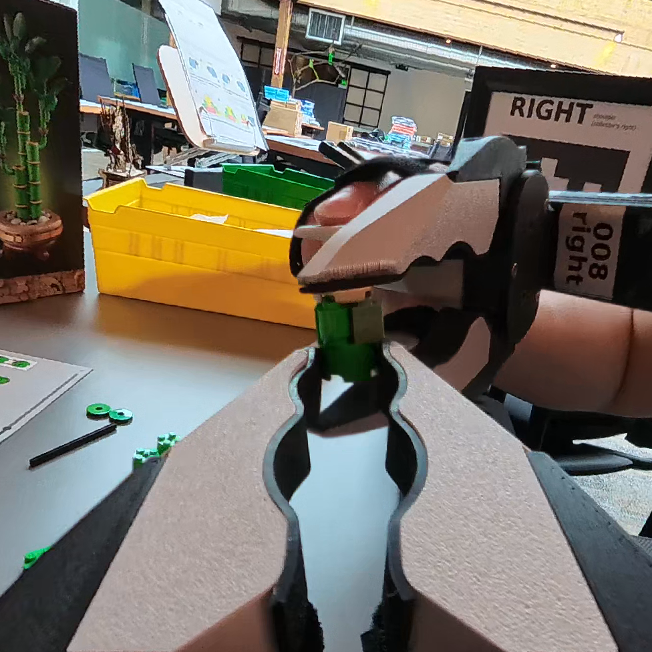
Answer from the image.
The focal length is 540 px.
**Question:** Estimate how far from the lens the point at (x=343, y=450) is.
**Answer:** About 15.9 inches.

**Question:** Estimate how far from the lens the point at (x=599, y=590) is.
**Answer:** About 2.5 inches.

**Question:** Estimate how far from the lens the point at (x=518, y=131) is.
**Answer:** About 26.6 inches.

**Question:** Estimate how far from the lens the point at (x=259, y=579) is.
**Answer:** About 2.7 inches.

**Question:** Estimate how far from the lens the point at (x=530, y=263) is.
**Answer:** About 9.1 inches.

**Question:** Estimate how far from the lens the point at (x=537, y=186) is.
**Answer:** About 8.8 inches.

